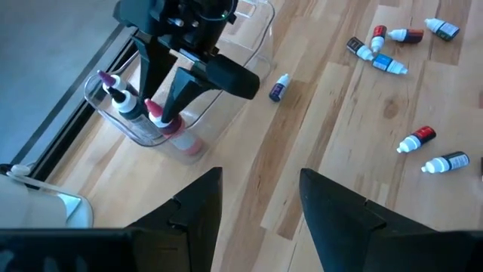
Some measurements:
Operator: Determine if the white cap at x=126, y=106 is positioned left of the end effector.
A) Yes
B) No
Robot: A
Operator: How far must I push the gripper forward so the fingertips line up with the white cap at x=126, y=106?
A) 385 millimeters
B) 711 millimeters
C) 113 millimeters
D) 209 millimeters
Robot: D
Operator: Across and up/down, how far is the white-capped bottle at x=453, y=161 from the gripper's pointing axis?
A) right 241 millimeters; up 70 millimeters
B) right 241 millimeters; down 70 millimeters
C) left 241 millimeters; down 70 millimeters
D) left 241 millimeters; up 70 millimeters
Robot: B
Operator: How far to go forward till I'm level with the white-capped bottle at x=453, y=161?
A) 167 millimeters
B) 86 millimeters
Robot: A
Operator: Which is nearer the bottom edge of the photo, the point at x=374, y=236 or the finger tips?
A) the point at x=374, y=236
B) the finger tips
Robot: A
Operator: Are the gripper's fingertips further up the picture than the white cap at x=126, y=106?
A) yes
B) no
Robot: B
